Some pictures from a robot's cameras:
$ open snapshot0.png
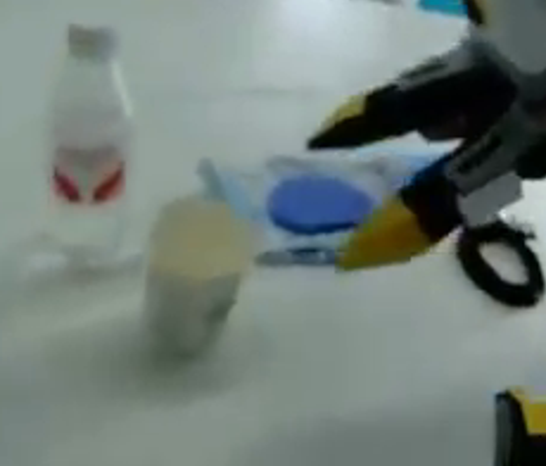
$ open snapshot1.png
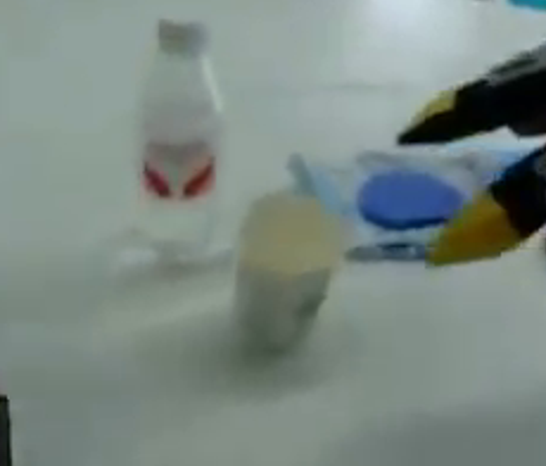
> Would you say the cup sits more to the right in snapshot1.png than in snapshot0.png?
yes
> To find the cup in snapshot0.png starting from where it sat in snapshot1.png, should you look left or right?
left
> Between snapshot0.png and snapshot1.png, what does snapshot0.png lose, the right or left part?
left
